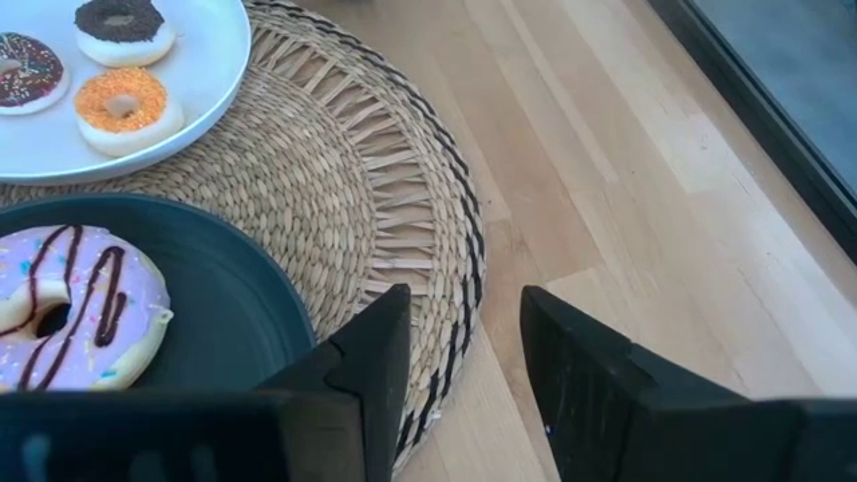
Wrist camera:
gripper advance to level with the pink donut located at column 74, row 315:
53 mm.
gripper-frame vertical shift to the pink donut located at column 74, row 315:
Down 32 mm.
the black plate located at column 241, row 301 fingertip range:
145 mm.
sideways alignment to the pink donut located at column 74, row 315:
Left 151 mm.
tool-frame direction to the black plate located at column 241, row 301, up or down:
Down.
